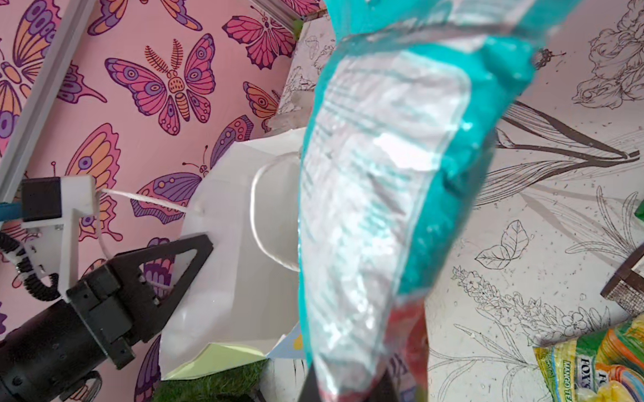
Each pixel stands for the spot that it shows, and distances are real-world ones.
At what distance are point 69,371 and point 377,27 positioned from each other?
0.332 meters

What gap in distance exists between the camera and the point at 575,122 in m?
0.400

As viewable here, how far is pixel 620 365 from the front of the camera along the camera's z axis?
313 mm

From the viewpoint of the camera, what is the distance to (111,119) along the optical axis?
2.266 ft

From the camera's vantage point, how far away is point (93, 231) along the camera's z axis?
69.9cm

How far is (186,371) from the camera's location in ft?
1.132

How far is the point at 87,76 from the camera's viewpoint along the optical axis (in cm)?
65.6

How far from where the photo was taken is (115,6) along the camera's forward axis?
2.188ft

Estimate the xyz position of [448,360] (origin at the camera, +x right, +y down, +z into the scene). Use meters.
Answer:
(0.148, 0.171, 0.448)

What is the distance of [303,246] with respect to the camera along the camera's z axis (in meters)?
0.085

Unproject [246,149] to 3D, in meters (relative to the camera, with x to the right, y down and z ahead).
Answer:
(-0.072, -0.048, 0.368)

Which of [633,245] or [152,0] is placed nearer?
[633,245]

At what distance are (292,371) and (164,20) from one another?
64.1 centimetres

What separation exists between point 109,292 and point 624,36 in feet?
1.808

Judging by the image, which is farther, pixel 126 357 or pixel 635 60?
pixel 635 60

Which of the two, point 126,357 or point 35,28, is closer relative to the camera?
point 126,357

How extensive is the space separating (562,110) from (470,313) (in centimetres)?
24.5
